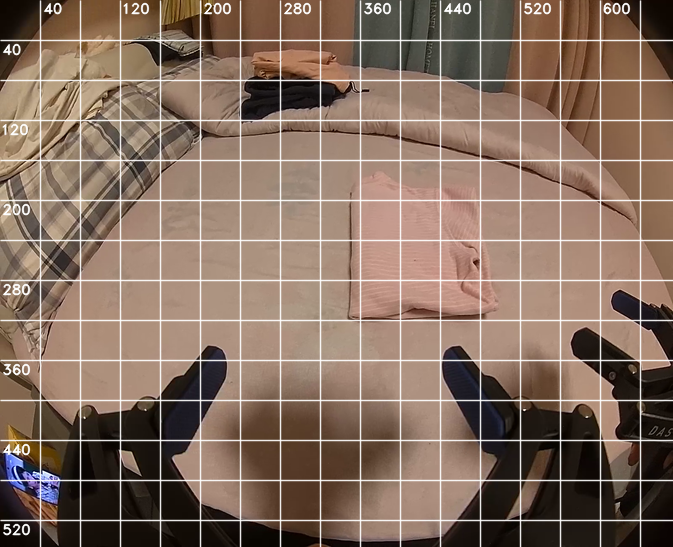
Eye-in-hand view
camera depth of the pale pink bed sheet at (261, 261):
0.351 m
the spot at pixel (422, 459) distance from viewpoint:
0.188 m
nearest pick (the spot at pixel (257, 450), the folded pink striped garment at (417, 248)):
The spot at pixel (257, 450)
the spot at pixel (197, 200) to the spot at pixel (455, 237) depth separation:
0.115 m
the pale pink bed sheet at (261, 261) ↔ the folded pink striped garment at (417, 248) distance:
0.214 m
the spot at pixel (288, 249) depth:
0.361 m
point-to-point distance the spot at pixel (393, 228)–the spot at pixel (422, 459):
0.294 m
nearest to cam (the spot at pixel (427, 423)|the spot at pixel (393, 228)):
The spot at pixel (427, 423)
